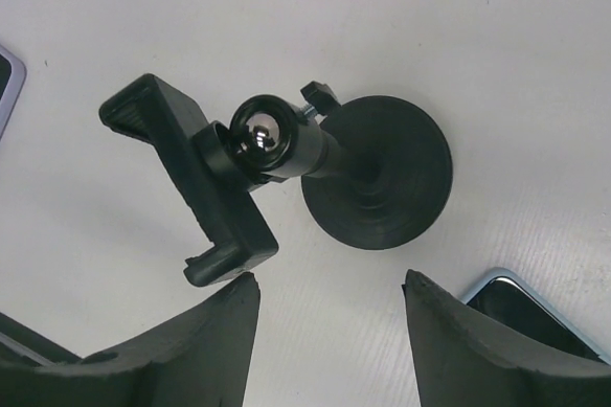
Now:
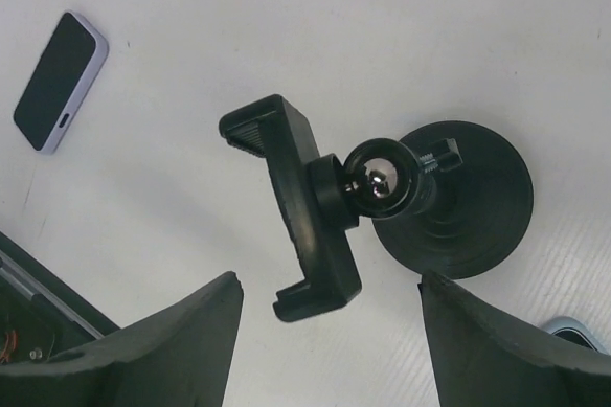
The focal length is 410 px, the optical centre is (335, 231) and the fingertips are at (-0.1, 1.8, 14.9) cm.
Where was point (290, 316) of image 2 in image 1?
[199, 278]
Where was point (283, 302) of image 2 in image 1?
[192, 268]
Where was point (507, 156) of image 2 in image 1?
[422, 123]
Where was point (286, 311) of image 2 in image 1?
[195, 273]
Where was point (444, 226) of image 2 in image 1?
[371, 197]
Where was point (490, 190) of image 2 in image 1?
[410, 158]
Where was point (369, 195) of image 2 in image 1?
[257, 151]
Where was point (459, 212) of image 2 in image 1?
[383, 182]
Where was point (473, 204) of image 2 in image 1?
[396, 173]
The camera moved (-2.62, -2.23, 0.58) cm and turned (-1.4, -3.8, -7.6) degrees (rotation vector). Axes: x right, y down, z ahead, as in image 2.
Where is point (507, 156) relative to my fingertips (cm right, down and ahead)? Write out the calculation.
Match in image 1: (422, 123)
Lens distortion: small
Corrected for the turn = (422, 123) rotated by (1.4, 3.8, 7.6) degrees = (466, 125)
Parallax in x = 466 - 507 = -41 px
Pixels from centre = 466 - 335 = 131 px
Depth = (focal length * move right - pixels from centre * move ahead) / parallax = (410 * (-2.62) - 131 * 0.58) / (-41) = (-1074.2 - 75.98) / (-41) = -1150.18 / (-41) = 28.1 cm
Right of the camera ~ 11.9 cm
Down from the camera ~ -5.2 cm
From the fingertips = (right, down, depth) - fingertips = (11.9, -5.2, 28.1) - (-0.1, 1.8, 14.9) = (12.0, -7.0, 13.2) cm
Would the fingertips close on that exact spot? no
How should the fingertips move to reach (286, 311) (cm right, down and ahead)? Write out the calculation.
Match in image 1: (195, 273)
Lens distortion: small
Corrected for the turn = (195, 273) rotated by (1.4, 3.8, 7.6) degrees = (221, 245)
Parallax in y = 245 - 311 = -66 px
Pixels from centre = 245 - 231 = 14 px
Depth = (focal length * move down - pixels from centre * move ahead) / parallax = (410 * (-2.23) - 14 * 0.58) / (-66) = (-914.3 - 8.12) / (-66) = -922.42 / (-66) = 14.0 cm
Right of the camera = (x - centre x) * depth / focal length = (286 - 335) * 14.0 / 410 = -1.7 cm
Down from the camera = (y - centre y) * depth / focal length = (311 - 231) * 14.0 / 410 = 2.7 cm
From the fingertips = (right, down, depth) - fingertips = (-1.7, 2.7, 14.0) - (-0.1, 1.8, 14.9) = (-1.6, 0.9, -0.9) cm
Would the fingertips close on that exact spot? yes
